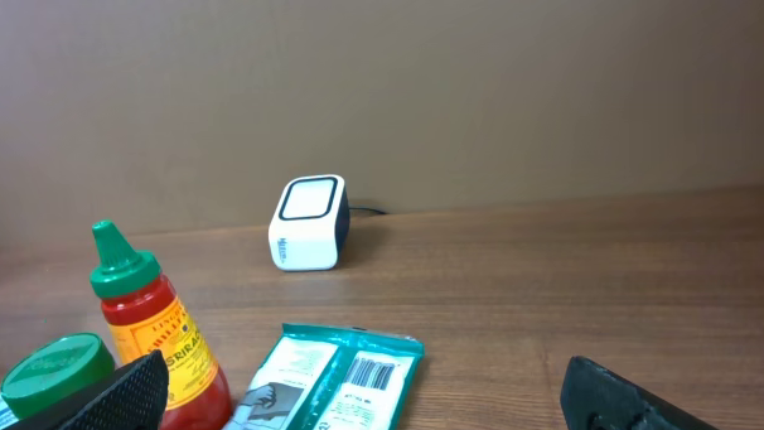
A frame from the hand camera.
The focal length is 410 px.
Q1. If the pale green packet at <320, 407> is dragged toward the bottle at <149, 320>, which side of the pale green packet at <320, 407> trails, right or left?
A1. Right

Q2. Would a block dropped immediately to the image-right of the bottle at <149, 320> crowd the space between the bottle at <149, 320> and the pale green packet at <320, 407>?
A2. Yes

